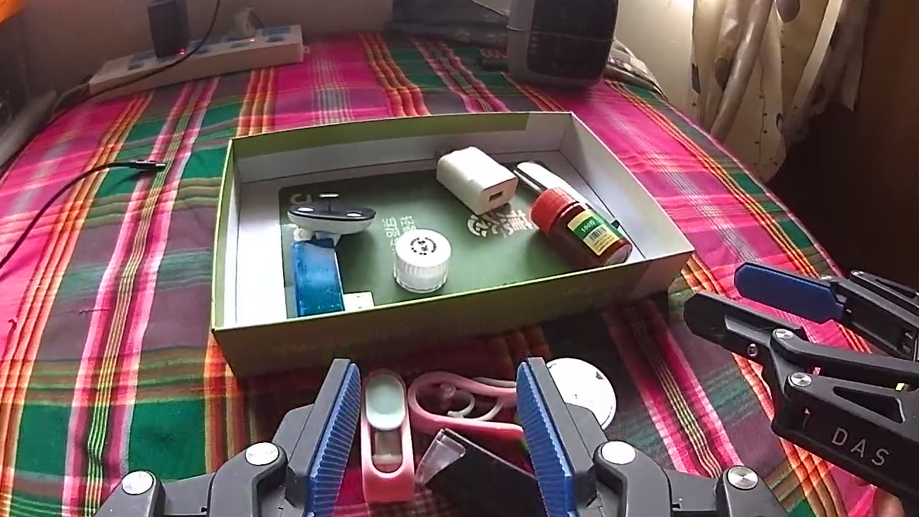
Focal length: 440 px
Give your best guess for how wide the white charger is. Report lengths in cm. about 4.7 cm
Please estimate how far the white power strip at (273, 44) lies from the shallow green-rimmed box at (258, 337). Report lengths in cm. about 37.2 cm
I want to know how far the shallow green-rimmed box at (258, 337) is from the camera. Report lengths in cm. about 15.5 cm
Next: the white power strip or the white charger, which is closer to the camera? the white charger
